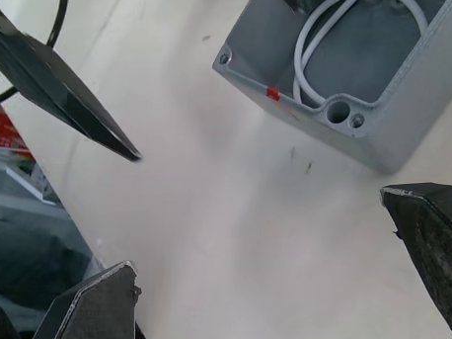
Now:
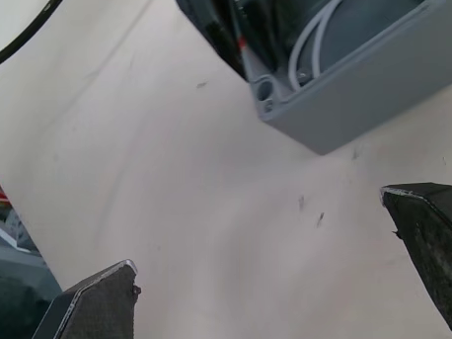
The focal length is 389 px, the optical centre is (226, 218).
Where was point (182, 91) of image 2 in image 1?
[188, 45]
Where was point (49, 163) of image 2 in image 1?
hidden
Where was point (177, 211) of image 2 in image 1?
[182, 162]
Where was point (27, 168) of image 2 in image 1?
[46, 122]
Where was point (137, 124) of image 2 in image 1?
[147, 78]
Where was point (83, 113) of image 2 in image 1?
[96, 67]
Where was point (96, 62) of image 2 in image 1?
[107, 16]
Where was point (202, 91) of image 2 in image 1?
[208, 45]
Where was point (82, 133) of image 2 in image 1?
[95, 88]
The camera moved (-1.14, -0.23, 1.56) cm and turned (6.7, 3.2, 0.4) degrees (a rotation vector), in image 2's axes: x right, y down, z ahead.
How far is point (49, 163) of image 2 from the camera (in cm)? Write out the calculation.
Same point in image 1: hidden, so can't triangulate
Estimated depth: about 28.6 cm
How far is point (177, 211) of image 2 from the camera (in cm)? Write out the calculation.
Same point in image 1: (182, 162)
Lens distortion: small
Without the rotation = (182, 162) rotated by (-6.7, -3.2, -0.4) degrees = (160, 208)
Shift in x = 160 - 177 = -17 px
Pixels from centre = 160 - 226 = -66 px
Depth = (focal length * move right - pixels from centre * move ahead) / shift = (389 * (-1.14) - (-66) * 1.56) / (-17) = (-443.46 - (-102.96)) / (-17) = -340.5 / (-17) = 20.0 cm
